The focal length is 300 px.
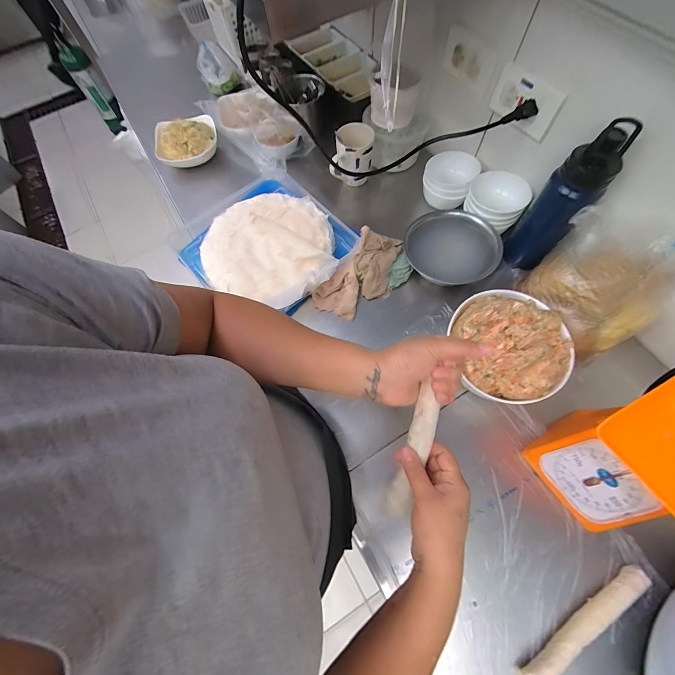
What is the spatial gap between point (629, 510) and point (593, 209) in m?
0.419

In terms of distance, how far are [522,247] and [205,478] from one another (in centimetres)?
63.4

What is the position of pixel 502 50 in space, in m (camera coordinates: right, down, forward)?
(0.258, -0.449, 0.469)

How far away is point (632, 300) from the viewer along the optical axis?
44.5 centimetres

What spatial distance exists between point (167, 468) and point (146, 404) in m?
0.036

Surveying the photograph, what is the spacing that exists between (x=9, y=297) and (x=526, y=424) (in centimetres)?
60.2

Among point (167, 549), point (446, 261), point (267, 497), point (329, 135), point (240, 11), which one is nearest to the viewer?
point (167, 549)

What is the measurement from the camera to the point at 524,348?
0.425m

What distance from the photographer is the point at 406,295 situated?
0.601m

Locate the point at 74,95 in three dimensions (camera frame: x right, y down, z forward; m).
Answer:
(-1.651, -1.521, 1.876)

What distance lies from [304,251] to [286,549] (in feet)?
1.598

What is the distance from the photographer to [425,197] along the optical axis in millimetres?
650

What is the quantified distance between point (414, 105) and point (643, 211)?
17.13 inches

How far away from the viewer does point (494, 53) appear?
18.89 inches

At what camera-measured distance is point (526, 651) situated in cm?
39.1

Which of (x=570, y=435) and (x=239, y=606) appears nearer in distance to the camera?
(x=239, y=606)

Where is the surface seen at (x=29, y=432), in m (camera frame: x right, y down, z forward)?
(-0.125, 0.039, 0.121)

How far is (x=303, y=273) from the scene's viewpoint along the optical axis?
0.572 m

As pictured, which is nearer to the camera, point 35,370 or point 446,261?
point 35,370

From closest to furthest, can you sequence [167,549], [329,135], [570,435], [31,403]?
[31,403] < [167,549] < [570,435] < [329,135]

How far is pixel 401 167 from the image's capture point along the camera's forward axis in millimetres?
702

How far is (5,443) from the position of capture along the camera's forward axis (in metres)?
0.116

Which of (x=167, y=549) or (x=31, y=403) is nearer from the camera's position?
(x=31, y=403)
